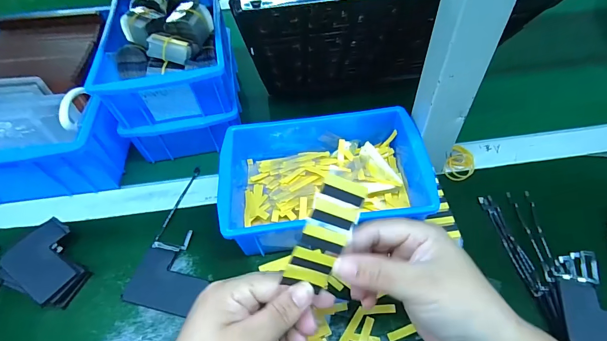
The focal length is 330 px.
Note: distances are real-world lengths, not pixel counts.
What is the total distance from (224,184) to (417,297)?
0.20m

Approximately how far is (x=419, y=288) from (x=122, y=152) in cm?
38.4

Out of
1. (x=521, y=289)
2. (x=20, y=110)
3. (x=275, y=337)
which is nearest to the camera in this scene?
(x=275, y=337)

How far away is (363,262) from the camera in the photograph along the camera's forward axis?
20.3cm

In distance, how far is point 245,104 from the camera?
1.932 feet

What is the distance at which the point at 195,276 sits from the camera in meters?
0.34

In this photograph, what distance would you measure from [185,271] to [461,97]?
314mm

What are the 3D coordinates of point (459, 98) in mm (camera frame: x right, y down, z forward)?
(145, -66, 300)

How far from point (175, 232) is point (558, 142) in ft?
1.56

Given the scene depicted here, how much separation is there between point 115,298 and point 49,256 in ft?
0.24

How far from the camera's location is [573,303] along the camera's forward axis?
0.26 meters

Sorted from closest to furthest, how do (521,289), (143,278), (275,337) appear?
(275,337), (521,289), (143,278)

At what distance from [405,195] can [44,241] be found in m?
0.37

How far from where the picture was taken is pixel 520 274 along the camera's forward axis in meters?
0.30

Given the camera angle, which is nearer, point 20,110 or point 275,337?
point 275,337

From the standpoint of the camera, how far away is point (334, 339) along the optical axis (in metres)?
0.29

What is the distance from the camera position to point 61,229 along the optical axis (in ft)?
1.17

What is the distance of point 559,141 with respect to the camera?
1.329 feet

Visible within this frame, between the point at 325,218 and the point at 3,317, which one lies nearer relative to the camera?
the point at 325,218

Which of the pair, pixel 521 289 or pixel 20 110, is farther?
pixel 20 110

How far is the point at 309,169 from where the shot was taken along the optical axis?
1.216 ft

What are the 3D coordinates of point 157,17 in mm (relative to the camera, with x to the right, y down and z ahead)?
(-163, -172, 392)

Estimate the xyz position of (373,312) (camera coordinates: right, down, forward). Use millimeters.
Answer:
(64, 129, 295)
